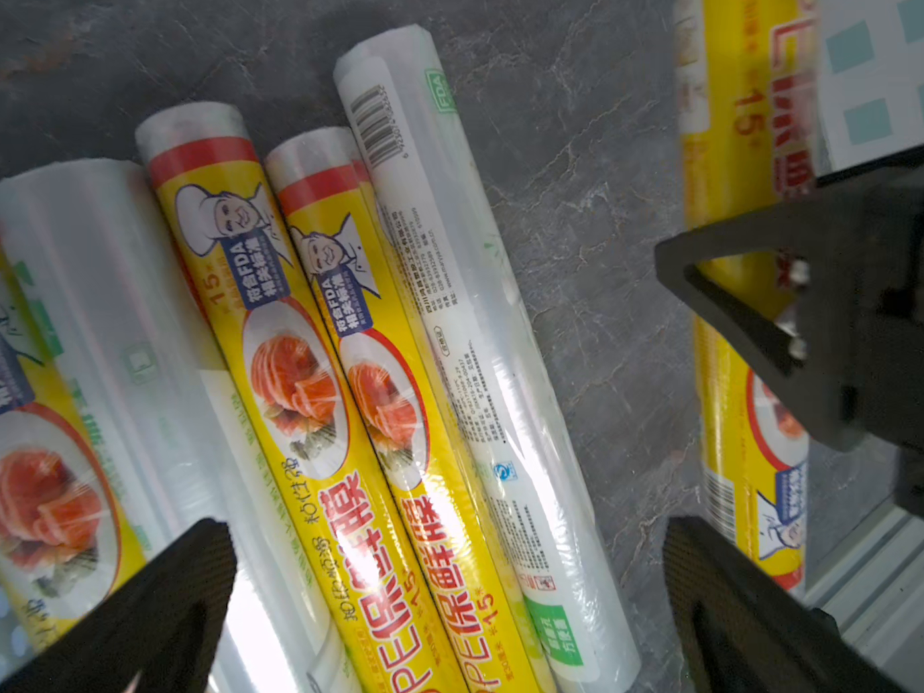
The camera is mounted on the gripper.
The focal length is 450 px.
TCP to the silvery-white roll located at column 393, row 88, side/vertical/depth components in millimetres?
Left 19 mm; up 75 mm; forward 137 mm.
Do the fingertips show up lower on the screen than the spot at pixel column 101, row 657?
No.
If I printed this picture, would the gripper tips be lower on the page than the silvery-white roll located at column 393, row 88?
Yes.
